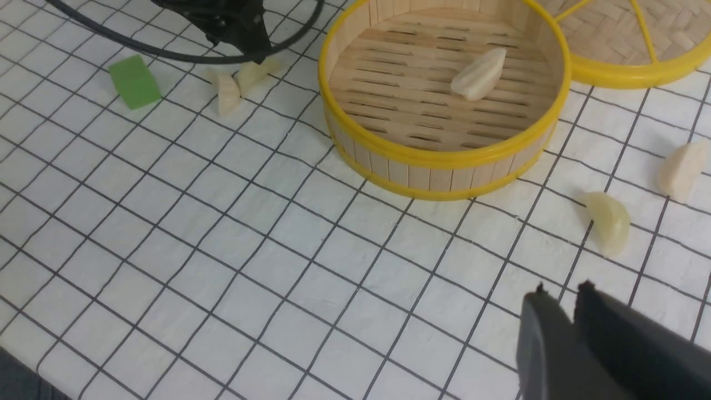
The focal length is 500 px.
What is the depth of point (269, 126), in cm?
51.1
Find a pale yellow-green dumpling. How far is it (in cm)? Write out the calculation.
Location: (606, 209)
Edges: (599, 191), (621, 251)
Span in pixels = sqrt((621 - 599)^2 + (251 - 191)^2) = 64 px
Physical span ≈ 5.3 cm
Distance from the camera = focal length * physical span / span in pixels = 500 * 5.3 / 64 = 41.4 cm
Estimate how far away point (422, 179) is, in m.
0.428
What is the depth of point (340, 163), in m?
0.483
